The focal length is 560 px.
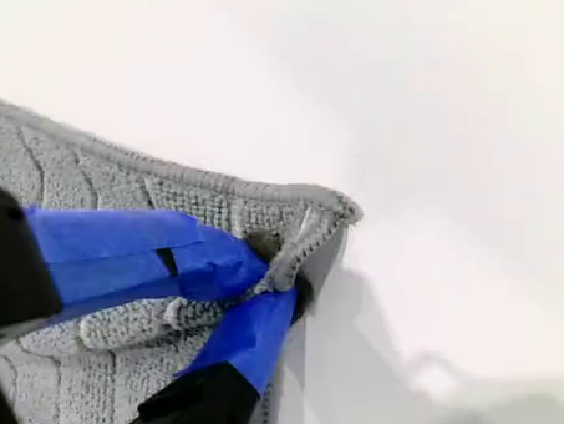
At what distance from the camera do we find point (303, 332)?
5.57 inches

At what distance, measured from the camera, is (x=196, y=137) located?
0.148m

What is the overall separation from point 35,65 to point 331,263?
10.2cm

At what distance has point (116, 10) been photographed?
15.2 cm

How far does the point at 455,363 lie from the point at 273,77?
79mm

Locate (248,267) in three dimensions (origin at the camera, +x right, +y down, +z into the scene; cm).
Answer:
(-0.7, 1.2, 12.3)

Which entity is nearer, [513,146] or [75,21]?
[513,146]

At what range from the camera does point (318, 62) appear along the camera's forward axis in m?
0.130

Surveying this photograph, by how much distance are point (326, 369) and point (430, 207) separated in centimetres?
4.9

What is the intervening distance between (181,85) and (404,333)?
0.083 m

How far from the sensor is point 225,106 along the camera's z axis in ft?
0.468

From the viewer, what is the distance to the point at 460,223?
0.396 ft

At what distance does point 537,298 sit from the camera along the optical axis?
0.117m

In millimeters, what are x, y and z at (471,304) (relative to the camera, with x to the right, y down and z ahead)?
(42, 21, 123)

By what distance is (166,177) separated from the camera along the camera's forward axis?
5.96 inches

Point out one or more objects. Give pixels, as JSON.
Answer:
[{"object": "towel", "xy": [117, 173]}]
